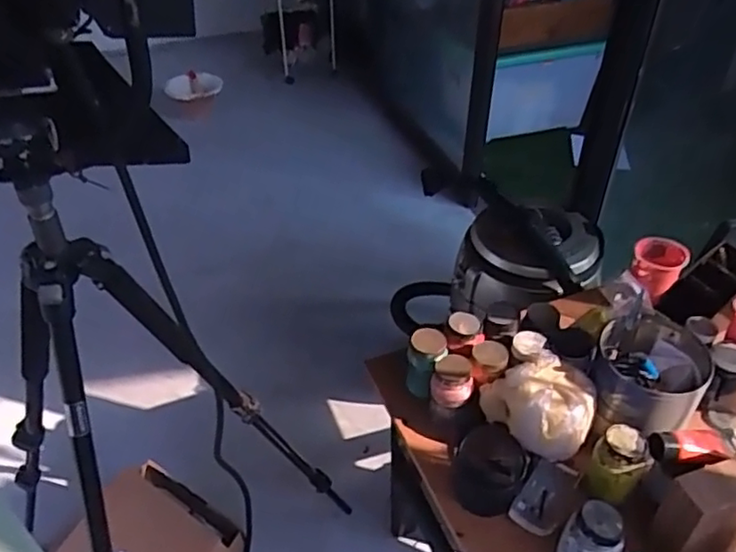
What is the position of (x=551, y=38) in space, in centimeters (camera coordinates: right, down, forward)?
(71.3, -92.1, 245.7)

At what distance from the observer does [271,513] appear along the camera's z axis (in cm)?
139.2

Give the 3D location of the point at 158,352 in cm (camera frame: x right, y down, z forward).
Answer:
(-56.3, 20.5, 170.2)

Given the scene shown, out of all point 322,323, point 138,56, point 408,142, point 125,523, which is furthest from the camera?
point 408,142

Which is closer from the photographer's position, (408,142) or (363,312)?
(363,312)

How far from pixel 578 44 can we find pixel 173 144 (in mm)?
2196

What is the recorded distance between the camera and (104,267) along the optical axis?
71.3 centimetres

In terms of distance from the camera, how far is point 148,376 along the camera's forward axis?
171.5 cm

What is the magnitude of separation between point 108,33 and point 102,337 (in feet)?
4.05

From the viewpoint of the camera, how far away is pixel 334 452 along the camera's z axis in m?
1.57

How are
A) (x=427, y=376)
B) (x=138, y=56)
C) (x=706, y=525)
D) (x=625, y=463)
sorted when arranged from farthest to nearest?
(x=427, y=376)
(x=625, y=463)
(x=706, y=525)
(x=138, y=56)

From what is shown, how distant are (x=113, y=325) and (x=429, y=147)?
1.23 metres

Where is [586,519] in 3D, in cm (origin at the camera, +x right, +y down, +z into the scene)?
(25.5, 28.5, 74.1)

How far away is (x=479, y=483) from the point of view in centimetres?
87.2

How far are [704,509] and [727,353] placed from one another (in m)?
0.36

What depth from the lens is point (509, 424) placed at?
91.6 centimetres

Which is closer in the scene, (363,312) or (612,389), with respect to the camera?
(612,389)

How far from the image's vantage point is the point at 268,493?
141.3 centimetres

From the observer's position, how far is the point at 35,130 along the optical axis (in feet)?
1.95

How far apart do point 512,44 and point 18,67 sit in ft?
7.70

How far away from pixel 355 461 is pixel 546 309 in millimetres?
728

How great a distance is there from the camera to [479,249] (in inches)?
53.04

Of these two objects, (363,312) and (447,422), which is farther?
(363,312)
